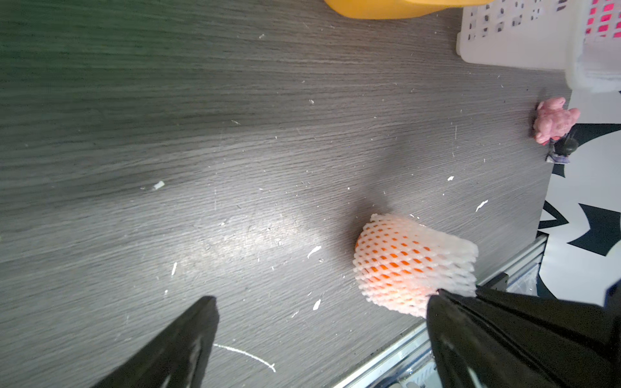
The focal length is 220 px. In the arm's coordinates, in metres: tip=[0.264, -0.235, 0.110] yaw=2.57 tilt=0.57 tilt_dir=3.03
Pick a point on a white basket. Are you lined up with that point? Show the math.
White basket: at (531, 34)
Spot straight below the gripper: (258, 229)
Offset right in the image ≈ 0.203 m
Offset up in the image ≈ 0.140 m
Image right, in the arm's axes = (cos(yaw), sin(yaw)) = (cos(2.57), sin(2.57)) = (-0.841, 0.541)
Image up, in the arm's axes = (-sin(yaw), cos(yaw)) = (-0.541, -0.841)
Move = offset right * image right + offset up * image up = 0.203 * (-0.841, 0.541) + 0.140 * (-0.541, -0.841) = (-0.246, -0.008) m
Goal = tip + move = (0.264, -0.235) + (-0.246, -0.008) = (0.018, -0.243) m
Length of the move = sqrt((-0.246)^2 + (-0.008)^2) = 0.246 m
Lined up (within 0.02 m)? 0.246 >= 0.02, so no
